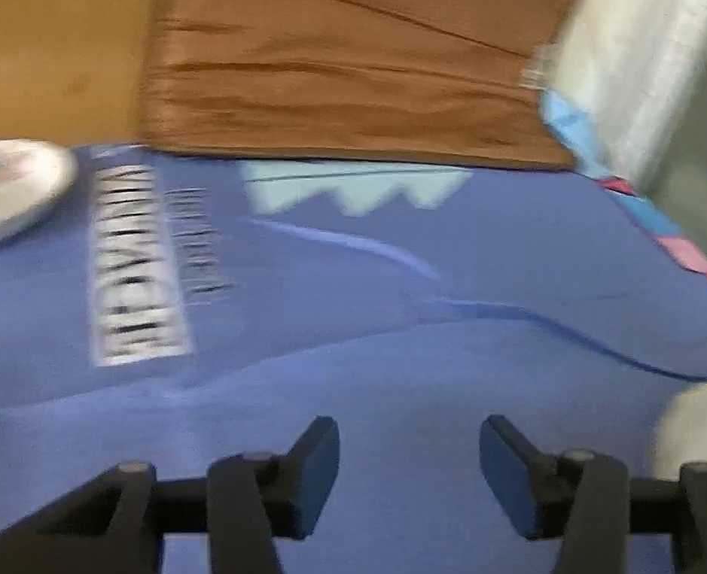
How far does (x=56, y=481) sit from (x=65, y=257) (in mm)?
124

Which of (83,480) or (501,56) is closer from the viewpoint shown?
(83,480)

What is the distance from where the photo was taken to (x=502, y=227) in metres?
0.340

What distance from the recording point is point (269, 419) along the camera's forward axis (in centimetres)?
19.9

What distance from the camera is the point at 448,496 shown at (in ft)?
0.615

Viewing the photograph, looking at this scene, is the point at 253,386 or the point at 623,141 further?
the point at 623,141

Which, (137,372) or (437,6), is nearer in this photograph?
(137,372)

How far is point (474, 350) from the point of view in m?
0.244

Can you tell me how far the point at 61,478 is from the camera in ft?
0.537

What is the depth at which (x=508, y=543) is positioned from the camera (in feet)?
0.578

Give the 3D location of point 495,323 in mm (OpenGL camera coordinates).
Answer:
(67, -17, -261)

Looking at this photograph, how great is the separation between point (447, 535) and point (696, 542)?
0.122m

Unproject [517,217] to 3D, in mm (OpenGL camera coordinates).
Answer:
(106, 46, -354)

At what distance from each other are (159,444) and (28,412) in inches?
2.12

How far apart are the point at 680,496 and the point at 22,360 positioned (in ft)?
0.734

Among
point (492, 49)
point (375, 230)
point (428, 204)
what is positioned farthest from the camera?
point (492, 49)

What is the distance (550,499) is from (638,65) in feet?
1.884

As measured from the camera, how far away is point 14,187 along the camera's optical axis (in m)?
0.288

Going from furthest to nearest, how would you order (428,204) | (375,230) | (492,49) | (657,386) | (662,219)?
1. (492,49)
2. (662,219)
3. (428,204)
4. (375,230)
5. (657,386)

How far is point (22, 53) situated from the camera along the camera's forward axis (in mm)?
339

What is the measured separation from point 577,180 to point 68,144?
0.400 m

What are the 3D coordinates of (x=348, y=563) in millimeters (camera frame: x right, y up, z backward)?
(-3, -87, -163)

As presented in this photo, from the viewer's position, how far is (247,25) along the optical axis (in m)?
0.383
